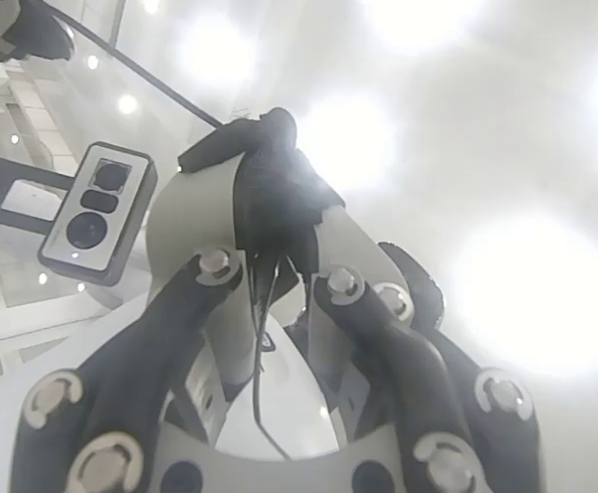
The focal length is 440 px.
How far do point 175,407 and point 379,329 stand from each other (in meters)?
0.04

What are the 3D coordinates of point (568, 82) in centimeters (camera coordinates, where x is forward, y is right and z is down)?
(359.9, 226.5, -140.5)

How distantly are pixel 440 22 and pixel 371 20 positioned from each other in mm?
660

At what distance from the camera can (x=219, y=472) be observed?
0.238 feet

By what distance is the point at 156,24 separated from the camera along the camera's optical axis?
17.652ft

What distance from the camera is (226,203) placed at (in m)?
0.11

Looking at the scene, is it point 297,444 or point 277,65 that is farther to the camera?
point 277,65

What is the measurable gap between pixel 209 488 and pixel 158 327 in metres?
0.03

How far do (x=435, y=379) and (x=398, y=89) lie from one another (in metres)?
4.44

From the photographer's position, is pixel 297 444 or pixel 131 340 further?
pixel 297 444

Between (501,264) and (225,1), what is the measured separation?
4.11m

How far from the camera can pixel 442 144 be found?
4089 mm

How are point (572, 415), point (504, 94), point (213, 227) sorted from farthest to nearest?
1. point (572, 415)
2. point (504, 94)
3. point (213, 227)

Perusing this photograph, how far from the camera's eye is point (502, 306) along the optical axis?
4279mm

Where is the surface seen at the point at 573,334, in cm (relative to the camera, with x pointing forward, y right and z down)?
(412.2, 238.0, 70.1)

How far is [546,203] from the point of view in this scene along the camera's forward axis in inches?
153.87

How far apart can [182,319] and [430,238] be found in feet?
14.54

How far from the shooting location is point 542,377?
4.31 m

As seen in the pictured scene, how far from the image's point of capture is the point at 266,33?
4.61 metres

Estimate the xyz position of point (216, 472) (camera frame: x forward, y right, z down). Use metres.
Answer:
(0.072, -0.012, 0.032)

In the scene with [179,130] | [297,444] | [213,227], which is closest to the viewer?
[213,227]

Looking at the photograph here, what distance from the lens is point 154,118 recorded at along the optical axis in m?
5.39

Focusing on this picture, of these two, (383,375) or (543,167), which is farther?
(543,167)
